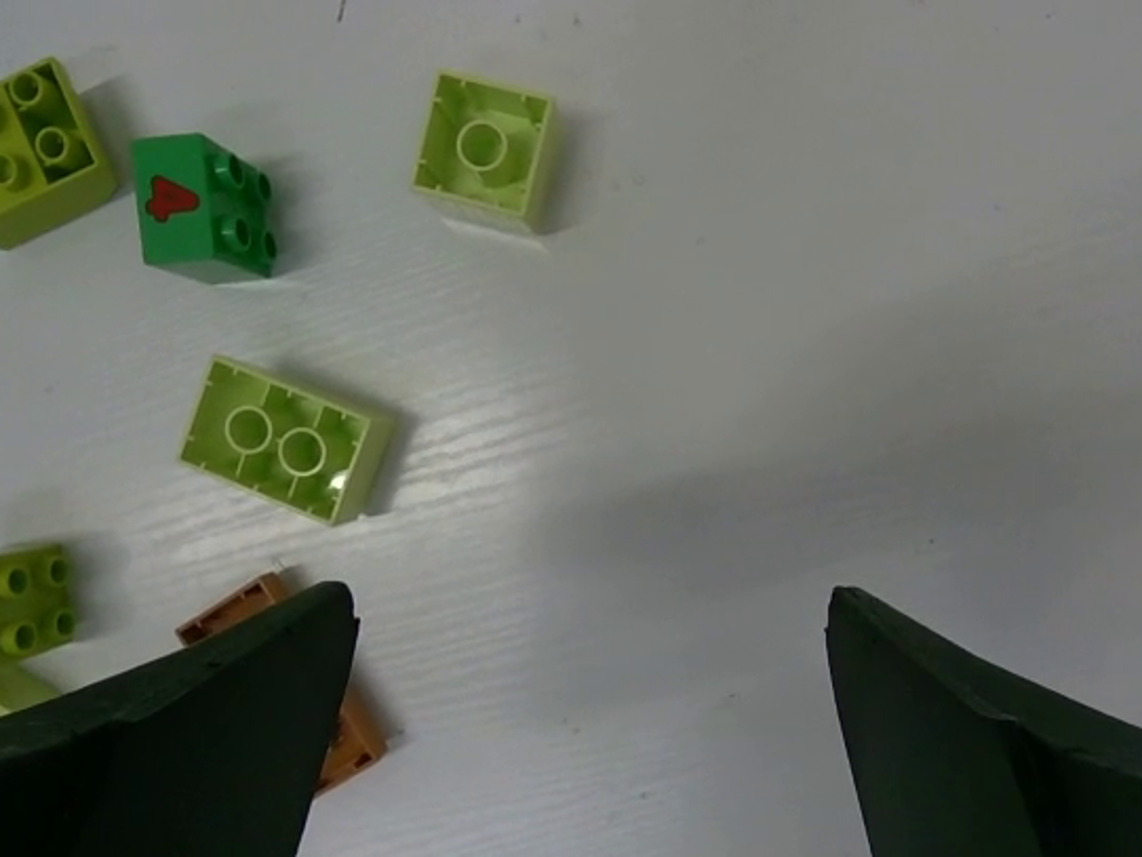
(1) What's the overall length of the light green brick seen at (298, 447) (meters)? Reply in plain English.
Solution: At its longest, the light green brick seen at (298, 447) measures roughly 0.051 m.
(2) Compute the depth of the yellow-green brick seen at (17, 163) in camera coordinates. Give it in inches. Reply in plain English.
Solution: Looking through the camera, the yellow-green brick seen at (17, 163) is about 8.6 in away.
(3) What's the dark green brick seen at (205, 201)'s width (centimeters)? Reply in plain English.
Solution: The span of the dark green brick seen at (205, 201) from edge to edge is 3.5 cm.
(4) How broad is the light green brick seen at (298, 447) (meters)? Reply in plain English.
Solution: The light green brick seen at (298, 447) is approximately 0.032 m in width.
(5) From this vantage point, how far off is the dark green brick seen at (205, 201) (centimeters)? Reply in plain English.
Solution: Relative to the camera, the dark green brick seen at (205, 201) sits at a depth of 20.8 cm.
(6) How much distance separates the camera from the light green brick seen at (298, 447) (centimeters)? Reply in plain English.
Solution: The light green brick seen at (298, 447) sits 22.8 cm from the camera.
